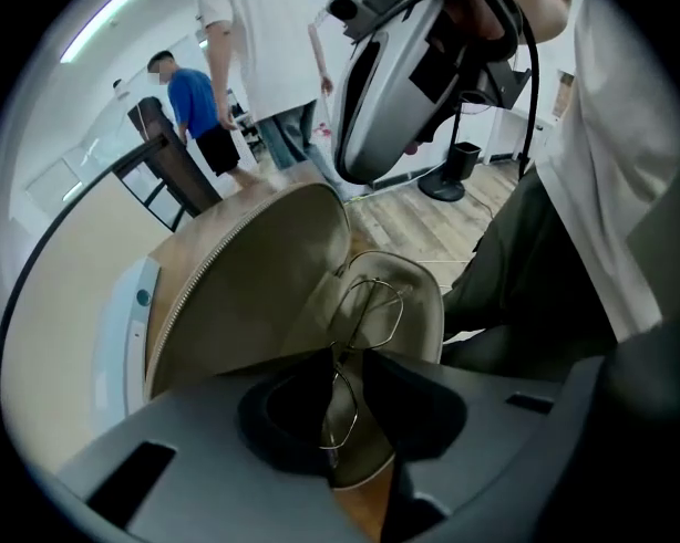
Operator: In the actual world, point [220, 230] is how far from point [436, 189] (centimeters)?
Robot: About 154 cm.
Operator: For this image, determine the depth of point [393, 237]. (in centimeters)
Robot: 113 cm from the camera.
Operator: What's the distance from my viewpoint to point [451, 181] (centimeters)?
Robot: It's about 121 cm away.
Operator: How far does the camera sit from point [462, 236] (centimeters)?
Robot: The camera is 102 cm from point [462, 236].
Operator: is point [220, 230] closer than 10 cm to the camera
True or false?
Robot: False.
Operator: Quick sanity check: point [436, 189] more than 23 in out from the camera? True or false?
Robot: True.
